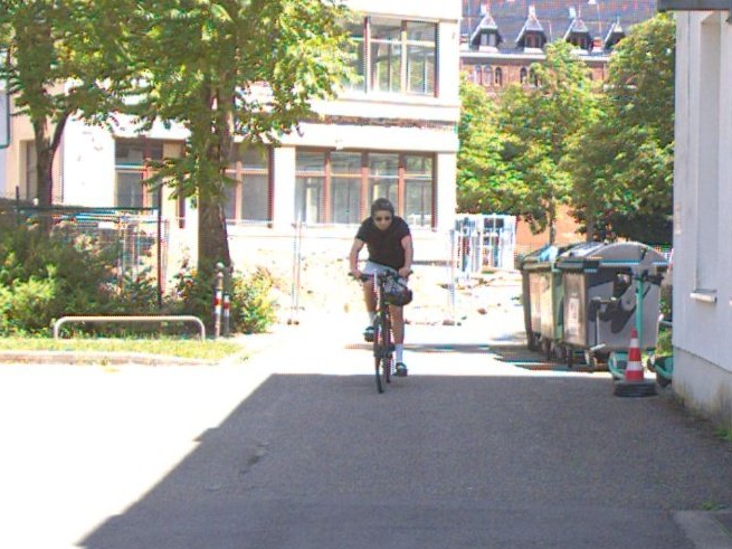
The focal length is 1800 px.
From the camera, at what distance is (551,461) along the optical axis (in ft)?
40.5

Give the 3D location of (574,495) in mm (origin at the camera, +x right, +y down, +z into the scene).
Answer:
(1233, 1248, 10601)

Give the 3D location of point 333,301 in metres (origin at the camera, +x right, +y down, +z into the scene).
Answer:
(-0.80, 0.65, 45.58)

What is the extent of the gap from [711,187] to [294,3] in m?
11.7

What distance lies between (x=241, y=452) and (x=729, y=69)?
15.5 ft

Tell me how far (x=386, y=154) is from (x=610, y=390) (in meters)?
43.0

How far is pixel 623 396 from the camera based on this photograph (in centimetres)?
1724

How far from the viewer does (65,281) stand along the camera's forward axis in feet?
90.4

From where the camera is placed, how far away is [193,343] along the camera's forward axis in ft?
77.0

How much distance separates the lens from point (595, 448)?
1294 centimetres

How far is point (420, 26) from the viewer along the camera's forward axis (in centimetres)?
6260

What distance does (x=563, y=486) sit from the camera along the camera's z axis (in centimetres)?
1107

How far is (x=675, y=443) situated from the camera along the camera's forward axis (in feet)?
43.6

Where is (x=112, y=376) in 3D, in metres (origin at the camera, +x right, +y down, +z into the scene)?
(-2.65, 1.02, 19.51)

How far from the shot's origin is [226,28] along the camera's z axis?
29011mm
